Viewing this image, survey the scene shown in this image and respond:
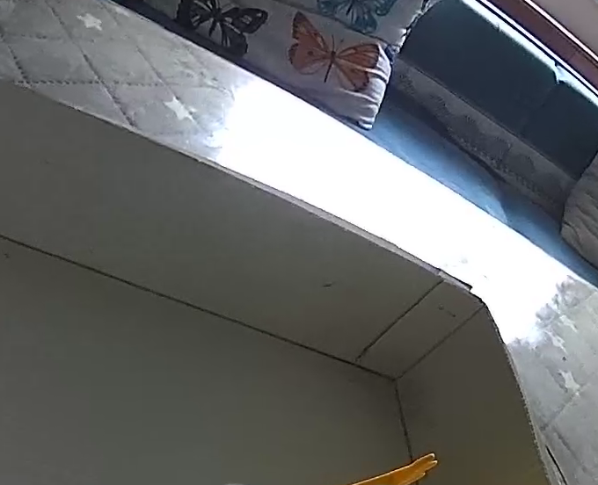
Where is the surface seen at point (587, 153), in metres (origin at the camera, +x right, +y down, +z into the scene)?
(0.885, -0.300, 1.882)

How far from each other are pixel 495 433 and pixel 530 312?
0.257 m

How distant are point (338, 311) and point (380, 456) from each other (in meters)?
0.069

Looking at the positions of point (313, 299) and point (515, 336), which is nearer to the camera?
point (313, 299)

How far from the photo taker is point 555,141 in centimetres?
187.2

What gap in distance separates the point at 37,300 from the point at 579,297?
20.03 inches

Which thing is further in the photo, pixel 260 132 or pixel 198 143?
pixel 260 132

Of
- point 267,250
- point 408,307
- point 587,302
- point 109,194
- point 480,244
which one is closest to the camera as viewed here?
point 109,194

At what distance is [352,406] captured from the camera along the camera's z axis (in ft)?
0.973

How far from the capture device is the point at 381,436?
0.963 ft

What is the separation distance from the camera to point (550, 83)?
180.3 centimetres

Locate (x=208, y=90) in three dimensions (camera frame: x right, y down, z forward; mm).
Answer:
(-64, -110, 460)

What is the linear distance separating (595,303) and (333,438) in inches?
17.04

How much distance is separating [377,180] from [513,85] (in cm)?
148.1

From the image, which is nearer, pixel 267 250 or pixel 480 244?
pixel 267 250

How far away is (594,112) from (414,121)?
575 millimetres

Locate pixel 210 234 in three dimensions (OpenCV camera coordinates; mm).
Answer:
(-35, -4, 262)

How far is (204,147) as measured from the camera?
1.308ft

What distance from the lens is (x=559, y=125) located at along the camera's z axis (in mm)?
1852

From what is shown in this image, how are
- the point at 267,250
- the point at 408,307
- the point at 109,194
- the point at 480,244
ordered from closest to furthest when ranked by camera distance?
the point at 109,194 → the point at 267,250 → the point at 408,307 → the point at 480,244

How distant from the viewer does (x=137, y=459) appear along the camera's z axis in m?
0.213

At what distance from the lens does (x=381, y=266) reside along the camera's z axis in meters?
0.283

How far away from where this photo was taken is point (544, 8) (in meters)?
2.307
